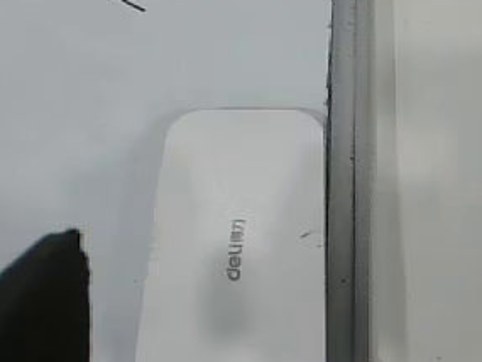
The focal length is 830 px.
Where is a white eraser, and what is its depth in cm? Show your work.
Location: (232, 286)
Edges: (142, 290), (325, 290)
Apparent span = 325 - 142 = 183 px
Actual span ≈ 6.0 cm
Distance = focal length * actual span / apparent span = 830 * 6.0 / 183 = 27.2 cm
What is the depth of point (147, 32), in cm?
37.7
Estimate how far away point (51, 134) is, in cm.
34.7
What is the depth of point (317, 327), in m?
0.264
